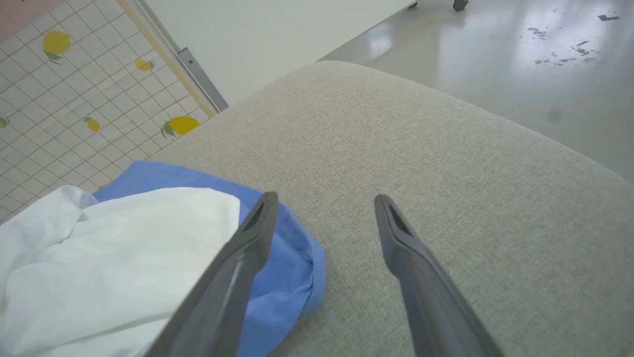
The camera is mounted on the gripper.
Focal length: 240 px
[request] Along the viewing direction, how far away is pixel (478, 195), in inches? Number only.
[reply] 6.9
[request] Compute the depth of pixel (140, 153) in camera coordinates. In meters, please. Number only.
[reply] 0.808
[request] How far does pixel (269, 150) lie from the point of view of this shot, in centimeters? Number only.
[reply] 27.2
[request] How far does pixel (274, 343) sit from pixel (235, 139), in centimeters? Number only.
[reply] 24.1
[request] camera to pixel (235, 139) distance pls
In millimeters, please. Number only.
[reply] 311
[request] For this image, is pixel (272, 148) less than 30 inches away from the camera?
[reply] yep
